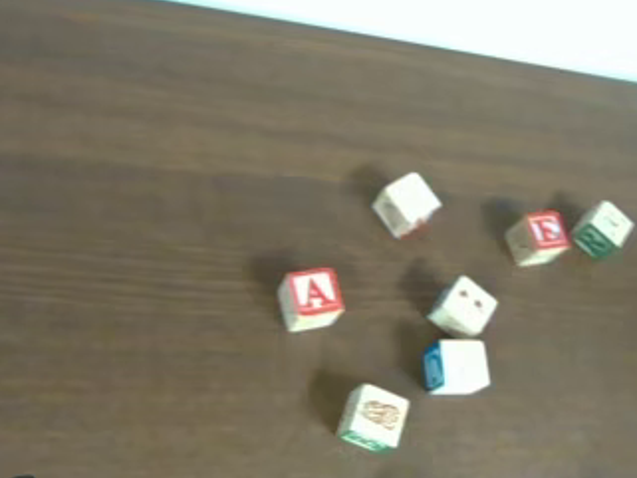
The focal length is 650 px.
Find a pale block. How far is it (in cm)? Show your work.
Location: (376, 411)
Opposite edges: (364, 448), (383, 391)
Span in pixels = sqrt((383 - 364)^2 + (448 - 391)^2) = 60 px
Actual span ≈ 3.6 cm
Distance from the camera = focal length * actual span / span in pixels = 650 * 3.6 / 60 = 39.0 cm
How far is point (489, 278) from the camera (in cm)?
49.2
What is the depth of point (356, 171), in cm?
49.1
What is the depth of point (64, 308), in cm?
38.5
